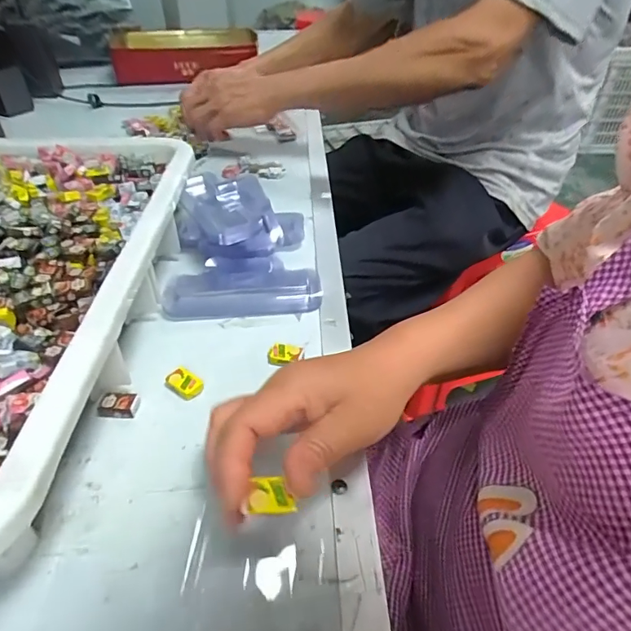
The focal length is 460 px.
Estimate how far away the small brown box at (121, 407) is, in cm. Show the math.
Edges: (98, 403), (139, 406)
Physical size ≈ 2.9 cm
Size in pixels = √((139 − 98)² + (406 − 403)²) = 41 px
Distance = focal length × physical size / size in pixels = 460 × 2.9 / 41 = 32.5 cm
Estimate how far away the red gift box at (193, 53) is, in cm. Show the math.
Edges: (109, 55), (257, 52)
Physical size ≈ 32.0 cm
Size in pixels = √((257 − 109)² + (55 − 52)²) = 148 px
Distance = focal length × physical size / size in pixels = 460 × 32.0 / 148 = 99.5 cm
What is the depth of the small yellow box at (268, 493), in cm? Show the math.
Edges: (246, 504), (296, 504)
Physical size ≈ 2.4 cm
Size in pixels = 296 − 246 = 50 px
Distance = focal length × physical size / size in pixels = 460 × 2.4 / 50 = 22.1 cm
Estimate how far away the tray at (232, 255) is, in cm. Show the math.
Edges: (163, 291), (321, 291)
Physical size ≈ 15.6 cm
Size in pixels = 321 − 163 = 158 px
Distance = focal length × physical size / size in pixels = 460 × 15.6 / 158 = 45.4 cm
